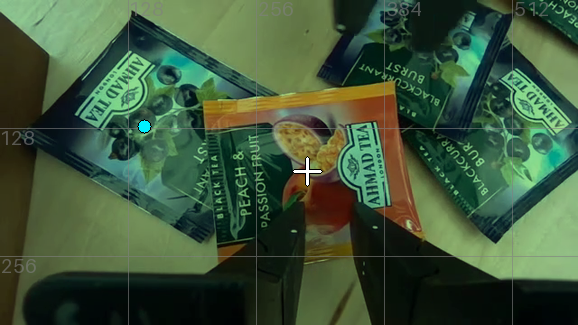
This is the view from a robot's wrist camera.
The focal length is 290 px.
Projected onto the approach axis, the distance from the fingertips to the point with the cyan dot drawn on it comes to 1.0 centimeters.
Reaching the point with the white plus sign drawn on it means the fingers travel 0.5 centimeters left, 1.8 centimeters up and 0.0 centimeters forward.
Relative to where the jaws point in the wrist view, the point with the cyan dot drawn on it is 3.2 centimeters up.
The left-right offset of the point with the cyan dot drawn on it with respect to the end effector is 6.5 centimeters left.
